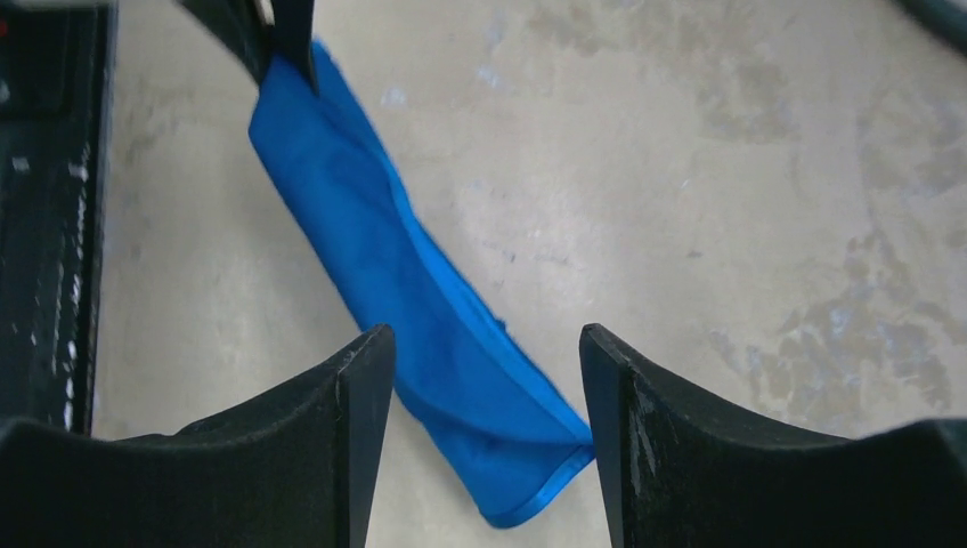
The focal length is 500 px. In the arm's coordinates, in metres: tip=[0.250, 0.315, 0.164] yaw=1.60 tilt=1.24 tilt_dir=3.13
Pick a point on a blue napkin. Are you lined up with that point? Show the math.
Blue napkin: at (391, 257)
Where the gripper would land if lowered vertically: (461, 393)
Error right in the image ~ -0.037 m
Error up in the image ~ 0.052 m
Image right, in the arm's axes = (cos(yaw), sin(yaw)) = (cos(1.60), sin(1.60)) = (-0.029, 1.000)
Image up, in the arm's axes = (-sin(yaw), cos(yaw)) = (-1.000, -0.029)
Move = error right * image right + error up * image up = -0.037 * (-0.029, 1.000) + 0.052 * (-1.000, -0.029) = (-0.051, -0.039) m
Target = tip + move = (0.250, 0.315) + (-0.051, -0.039) = (0.199, 0.276) m
Distance to move = sqrt((-0.051)**2 + (-0.039)**2) = 0.064 m
Lined up (within 0.02 m)? 0.064 >= 0.02, so no
